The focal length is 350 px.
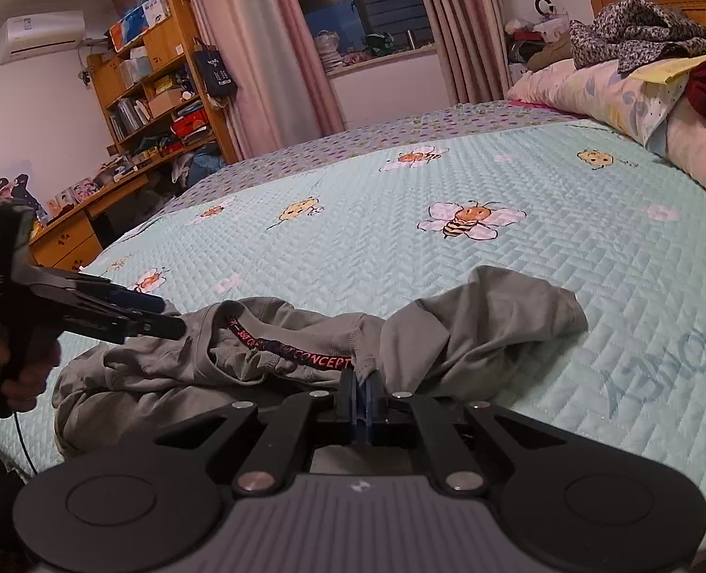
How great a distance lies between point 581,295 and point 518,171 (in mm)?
353

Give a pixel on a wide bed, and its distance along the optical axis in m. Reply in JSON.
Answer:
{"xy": [527, 183], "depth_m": 0.473}

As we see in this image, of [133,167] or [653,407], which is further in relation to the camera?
[133,167]

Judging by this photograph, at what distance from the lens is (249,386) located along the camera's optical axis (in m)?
0.195

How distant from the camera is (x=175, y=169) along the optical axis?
230.6cm

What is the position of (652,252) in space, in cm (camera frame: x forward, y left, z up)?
(25.4, -29.2, 3.5)

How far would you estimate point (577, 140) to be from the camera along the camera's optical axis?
2.029 feet

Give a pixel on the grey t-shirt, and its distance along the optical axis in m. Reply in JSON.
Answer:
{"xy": [481, 326], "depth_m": 0.195}

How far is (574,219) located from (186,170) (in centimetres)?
262.2

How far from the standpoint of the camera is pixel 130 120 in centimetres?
215.4

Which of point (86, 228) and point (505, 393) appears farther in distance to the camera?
point (86, 228)

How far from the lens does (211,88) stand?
6.733ft

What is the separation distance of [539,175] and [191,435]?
57.4 centimetres

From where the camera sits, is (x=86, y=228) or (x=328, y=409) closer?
(x=328, y=409)

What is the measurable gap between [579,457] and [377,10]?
3440mm

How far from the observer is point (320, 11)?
8.168 ft

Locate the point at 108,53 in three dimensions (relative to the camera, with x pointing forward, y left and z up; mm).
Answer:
(1885, 1999, 1905)

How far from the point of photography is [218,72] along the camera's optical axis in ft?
6.823

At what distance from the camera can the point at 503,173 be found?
21.02 inches
